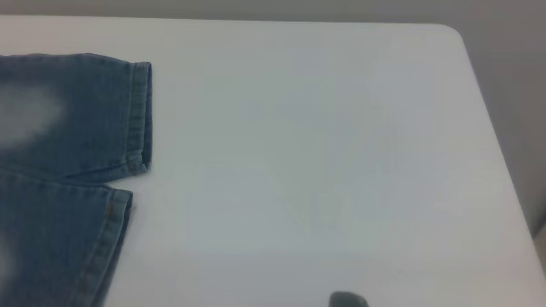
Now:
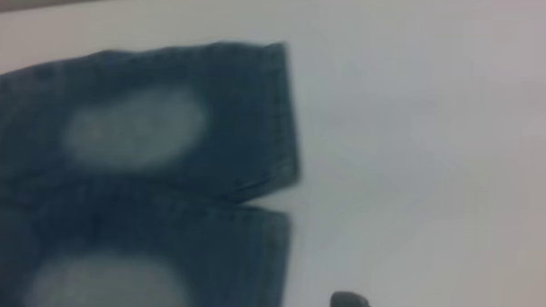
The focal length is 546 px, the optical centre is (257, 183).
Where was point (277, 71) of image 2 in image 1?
[139, 83]
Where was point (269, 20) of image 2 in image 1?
[138, 46]
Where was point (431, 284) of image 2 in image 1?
[257, 259]
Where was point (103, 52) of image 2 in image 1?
out of view
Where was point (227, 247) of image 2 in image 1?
[64, 219]
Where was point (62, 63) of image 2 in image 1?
out of view
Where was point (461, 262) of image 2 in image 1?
[285, 241]
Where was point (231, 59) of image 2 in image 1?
[96, 69]
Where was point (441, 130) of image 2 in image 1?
[278, 141]
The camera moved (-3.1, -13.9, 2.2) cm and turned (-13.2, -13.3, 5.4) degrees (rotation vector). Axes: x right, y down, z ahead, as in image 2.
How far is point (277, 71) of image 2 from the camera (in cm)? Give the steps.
Match in image 1: (139, 83)
Lens distortion: small
Corrected for the turn = (139, 83) rotated by (13.2, 13.3, -5.4) degrees = (249, -45)
Parallax in y = -45 - 71 = -116 px
Pixels from centre = -45 - 183 = -228 px
Depth = (focal length * move down - pixels from centre * move ahead) / parallax = (546 * (-13.9) - (-228) * 2.2) / (-116) = (-7589.4 - (-501.6)) / (-116) = -7087.8 / (-116) = 61.1 cm
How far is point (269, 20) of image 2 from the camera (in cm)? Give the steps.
Match in image 1: (138, 46)
Lens distortion: small
Corrected for the turn = (138, 46) rotated by (13.2, 13.3, -5.4) degrees = (243, -86)
Parallax in y = -86 - 20 = -106 px
Pixels from centre = -86 - 183 = -269 px
Depth = (focal length * move down - pixels from centre * move ahead) / parallax = (546 * (-13.9) - (-269) * 2.2) / (-106) = (-7589.4 - (-591.8)) / (-106) = -6997.6 / (-106) = 66.0 cm
